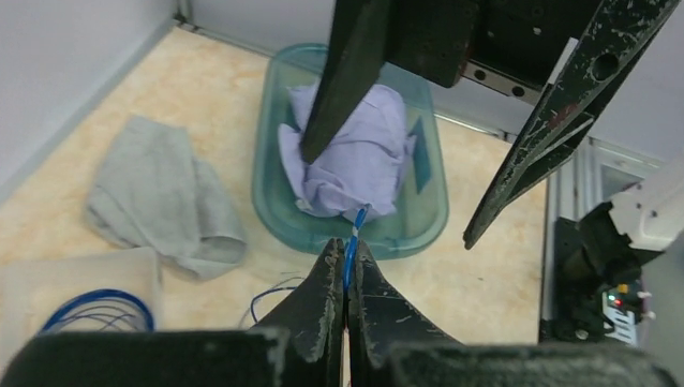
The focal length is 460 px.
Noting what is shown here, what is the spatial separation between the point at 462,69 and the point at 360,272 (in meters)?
0.14

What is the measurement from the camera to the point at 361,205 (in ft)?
1.98

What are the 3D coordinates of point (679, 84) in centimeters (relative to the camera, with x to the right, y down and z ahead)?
(53.1, -17.2, 71.5)

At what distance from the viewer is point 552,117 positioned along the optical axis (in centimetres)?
16.6

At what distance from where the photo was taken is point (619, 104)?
773 mm

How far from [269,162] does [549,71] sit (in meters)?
0.45

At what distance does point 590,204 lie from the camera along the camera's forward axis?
0.75 metres

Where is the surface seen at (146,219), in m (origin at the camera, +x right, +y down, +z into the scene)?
(-0.238, 0.031, 0.565)

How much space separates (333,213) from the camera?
2.041ft

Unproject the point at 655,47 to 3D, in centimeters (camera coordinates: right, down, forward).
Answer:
(47.3, -22.0, 68.5)

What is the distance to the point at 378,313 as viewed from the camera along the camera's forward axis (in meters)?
0.09

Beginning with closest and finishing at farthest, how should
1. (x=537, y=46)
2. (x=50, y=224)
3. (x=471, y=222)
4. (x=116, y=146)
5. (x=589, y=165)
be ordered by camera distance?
(x=471, y=222) < (x=537, y=46) < (x=50, y=224) < (x=116, y=146) < (x=589, y=165)

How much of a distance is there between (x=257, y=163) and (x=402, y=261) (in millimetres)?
234

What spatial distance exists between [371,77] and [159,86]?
2.025 ft

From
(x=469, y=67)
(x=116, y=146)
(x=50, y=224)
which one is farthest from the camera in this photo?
(x=116, y=146)

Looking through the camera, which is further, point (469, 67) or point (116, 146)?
point (116, 146)

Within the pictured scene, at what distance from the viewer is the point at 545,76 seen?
211mm

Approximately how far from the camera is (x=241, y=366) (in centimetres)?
3.3

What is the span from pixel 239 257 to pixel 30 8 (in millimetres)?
401

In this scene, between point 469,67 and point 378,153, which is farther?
point 378,153

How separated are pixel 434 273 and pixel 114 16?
2.047 feet

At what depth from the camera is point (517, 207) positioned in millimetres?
723
